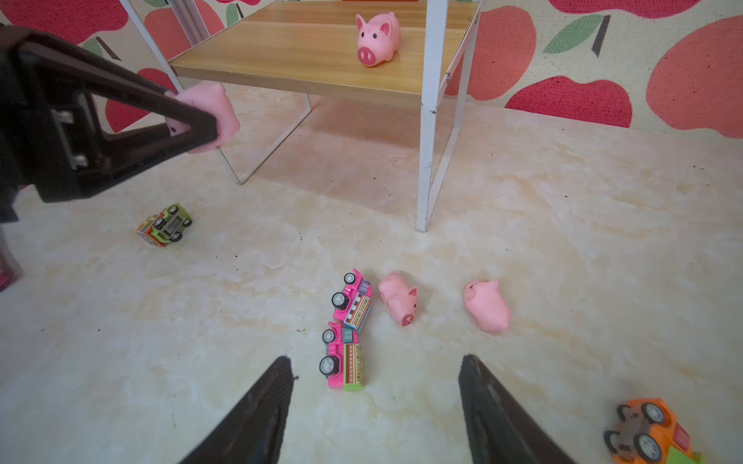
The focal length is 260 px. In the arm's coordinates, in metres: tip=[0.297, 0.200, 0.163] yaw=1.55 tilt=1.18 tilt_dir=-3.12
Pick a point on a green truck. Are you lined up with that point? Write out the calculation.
Green truck: at (165, 225)
Where the gripper would land, going straight down: (392, 422)
Gap right in the picture ≈ -0.279 m
Gap up in the picture ≈ 0.188 m
Picture right, in the arm's axes = (cos(yaw), sin(yaw)) = (cos(1.55), sin(1.55)) = (0.021, 1.000)
Picture up, in the arm's axes = (-sin(yaw), cos(yaw)) = (-1.000, 0.021)
Move = gap right * picture right + gap up * picture up = -0.279 * (0.021, 1.000) + 0.188 * (-1.000, 0.021) = (-0.194, -0.275) m
New position = tip + move = (0.297, 0.200) + (-0.194, -0.275) = (0.103, -0.075) m
Distance to move = sqrt((-0.194)^2 + (-0.275)^2) = 0.337 m
Lined up (within 0.02 m)? 0.337 >= 0.02, so no
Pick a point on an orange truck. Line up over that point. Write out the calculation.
Orange truck: at (642, 431)
Where the gripper would land, going straight down: (392, 422)
Gap right in the picture ≈ 0.170 m
Gap up in the picture ≈ -0.007 m
Picture right, in the arm's axes = (cos(yaw), sin(yaw)) = (cos(1.55), sin(1.55)) = (0.021, 1.000)
Picture up, in the arm's axes = (-sin(yaw), cos(yaw)) = (-1.000, 0.021)
Move = gap right * picture right + gap up * picture up = 0.170 * (0.021, 1.000) + (-0.007) * (-1.000, 0.021) = (0.011, 0.170) m
New position = tip + move = (0.297, 0.200) + (0.011, 0.170) = (0.308, 0.370) m
Distance to move = sqrt(0.011^2 + 0.170^2) = 0.170 m
Lined up before moving (within 0.02 m)? 0.170 >= 0.02, so no
